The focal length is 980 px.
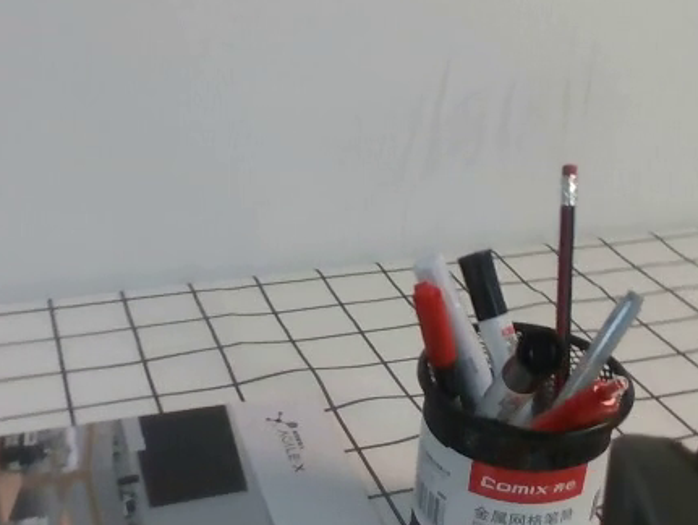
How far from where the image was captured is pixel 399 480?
52.3 centimetres

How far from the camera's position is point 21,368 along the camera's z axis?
621 millimetres

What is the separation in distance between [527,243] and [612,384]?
418mm

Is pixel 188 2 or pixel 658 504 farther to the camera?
pixel 188 2

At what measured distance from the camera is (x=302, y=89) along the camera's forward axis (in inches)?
27.49

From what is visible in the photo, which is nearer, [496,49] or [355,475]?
[355,475]

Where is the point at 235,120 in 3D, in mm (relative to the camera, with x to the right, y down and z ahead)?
(-80, -99, 693)

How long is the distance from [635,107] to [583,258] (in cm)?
12.4

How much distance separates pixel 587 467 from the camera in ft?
1.332

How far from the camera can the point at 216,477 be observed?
52.1cm

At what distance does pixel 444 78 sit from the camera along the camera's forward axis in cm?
72.7

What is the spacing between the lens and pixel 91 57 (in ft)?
2.118

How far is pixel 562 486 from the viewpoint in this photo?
40.6cm

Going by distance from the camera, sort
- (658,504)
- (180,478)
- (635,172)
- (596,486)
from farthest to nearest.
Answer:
(635,172) > (180,478) > (596,486) > (658,504)

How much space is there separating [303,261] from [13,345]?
0.225 m

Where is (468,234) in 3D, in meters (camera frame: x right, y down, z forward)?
(0.096, -0.023, 0.793)

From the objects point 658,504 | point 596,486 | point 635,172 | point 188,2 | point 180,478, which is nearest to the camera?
point 658,504

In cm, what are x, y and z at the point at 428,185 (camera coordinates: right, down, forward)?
(6.1, -5.9, 76.2)

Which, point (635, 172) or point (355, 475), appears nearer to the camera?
point (355, 475)

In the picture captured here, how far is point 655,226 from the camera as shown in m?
0.843

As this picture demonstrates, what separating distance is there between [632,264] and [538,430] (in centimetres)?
41.7

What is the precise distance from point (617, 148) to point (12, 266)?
1.551 feet

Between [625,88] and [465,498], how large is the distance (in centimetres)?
45.8
